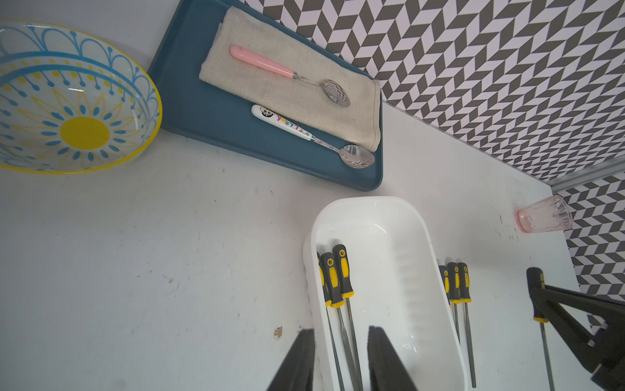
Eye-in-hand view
the point at (459,39) distance to camera	0.36 m
camera-to-patterned bowl @ (77,101) distance	0.22 m
depth of the point at (448,27)	0.34 m
estimated 3D distance, the point at (468,319) to the patterned bowl @ (77,101)	0.59 m
distance from the point at (448,27) to the point at (459,39)	0.03 m
